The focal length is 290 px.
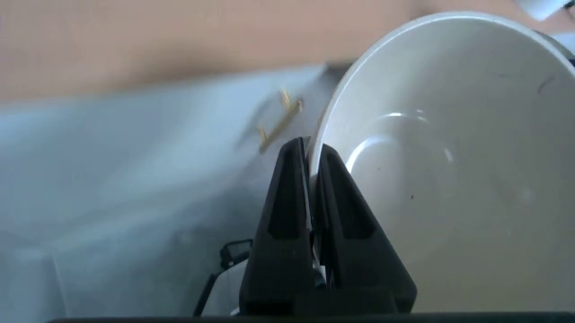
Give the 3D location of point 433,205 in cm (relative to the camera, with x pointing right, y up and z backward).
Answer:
(8.3, -2.3, -16.6)

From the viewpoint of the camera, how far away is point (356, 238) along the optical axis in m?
0.075

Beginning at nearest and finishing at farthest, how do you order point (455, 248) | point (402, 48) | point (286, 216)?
1. point (286, 216)
2. point (402, 48)
3. point (455, 248)

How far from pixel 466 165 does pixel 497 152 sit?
0.016m

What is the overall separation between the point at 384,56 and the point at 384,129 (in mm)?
51

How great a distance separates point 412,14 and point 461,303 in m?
0.316

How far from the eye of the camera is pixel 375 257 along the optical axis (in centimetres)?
7.0

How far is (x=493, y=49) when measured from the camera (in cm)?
12.6

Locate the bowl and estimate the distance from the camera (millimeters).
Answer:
(450, 179), 167 millimeters

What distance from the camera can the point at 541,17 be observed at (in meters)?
0.474

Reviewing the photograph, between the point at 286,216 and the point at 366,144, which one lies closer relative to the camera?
the point at 286,216

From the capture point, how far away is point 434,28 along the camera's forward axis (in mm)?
115

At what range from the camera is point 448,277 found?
5.99 inches

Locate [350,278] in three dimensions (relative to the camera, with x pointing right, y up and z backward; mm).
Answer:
(14, -26, -66)

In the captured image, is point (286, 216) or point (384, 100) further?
point (384, 100)

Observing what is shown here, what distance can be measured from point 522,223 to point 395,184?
0.065 m

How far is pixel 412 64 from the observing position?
13.2 cm

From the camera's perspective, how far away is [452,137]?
163 millimetres
